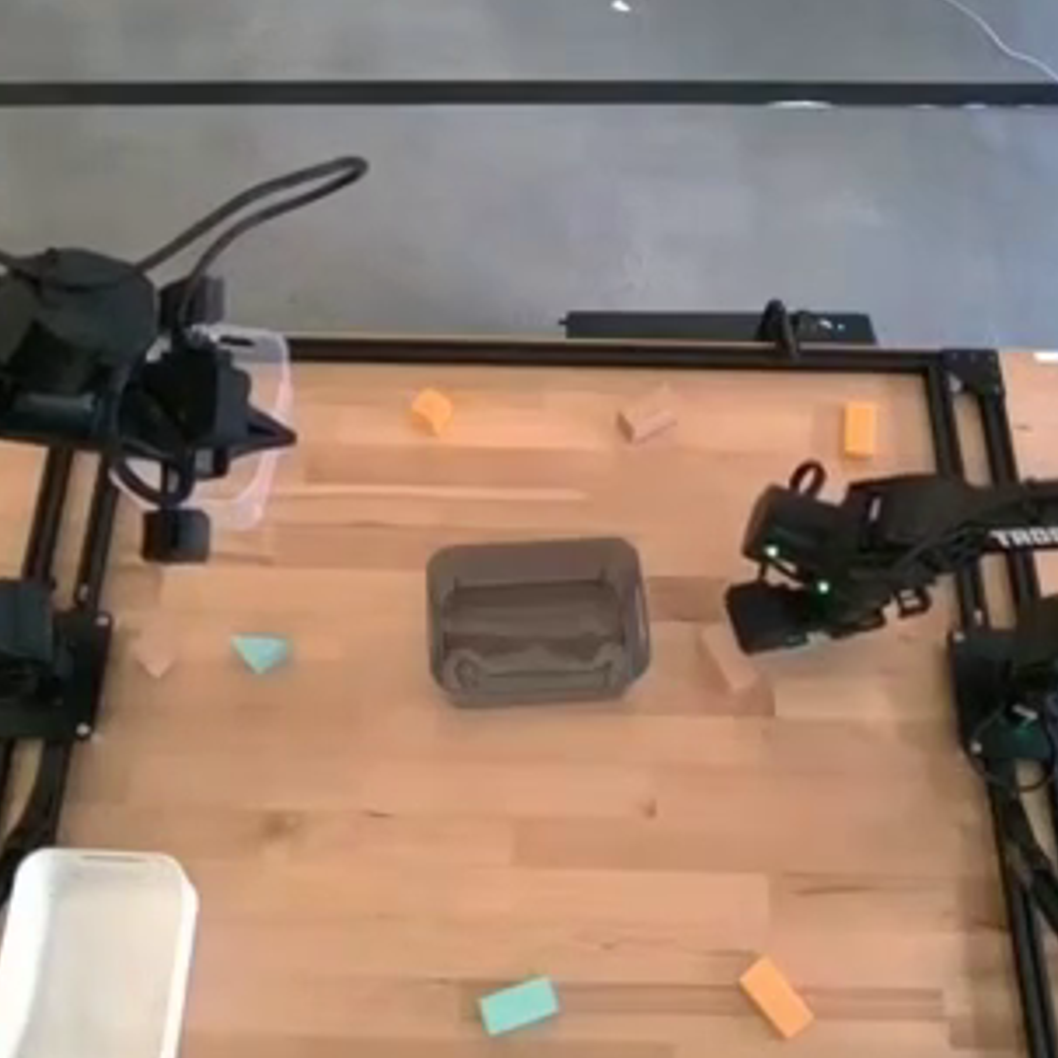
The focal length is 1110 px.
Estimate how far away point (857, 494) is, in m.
0.891
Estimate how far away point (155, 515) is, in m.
0.691
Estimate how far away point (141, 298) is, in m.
0.592
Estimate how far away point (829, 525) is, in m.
0.879
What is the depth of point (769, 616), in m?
0.974
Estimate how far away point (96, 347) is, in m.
0.568
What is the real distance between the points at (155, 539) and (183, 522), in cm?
2.6
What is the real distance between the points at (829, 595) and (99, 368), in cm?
61.9
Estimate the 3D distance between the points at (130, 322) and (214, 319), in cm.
11.4
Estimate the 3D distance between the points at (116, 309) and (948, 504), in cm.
58.0
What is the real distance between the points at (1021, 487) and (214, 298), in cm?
56.1
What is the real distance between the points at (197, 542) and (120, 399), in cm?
9.6
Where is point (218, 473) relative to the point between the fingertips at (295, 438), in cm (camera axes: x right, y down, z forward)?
-3.6, 2.8, -6.5
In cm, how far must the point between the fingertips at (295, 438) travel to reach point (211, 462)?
8.2
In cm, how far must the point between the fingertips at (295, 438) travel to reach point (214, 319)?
10.7
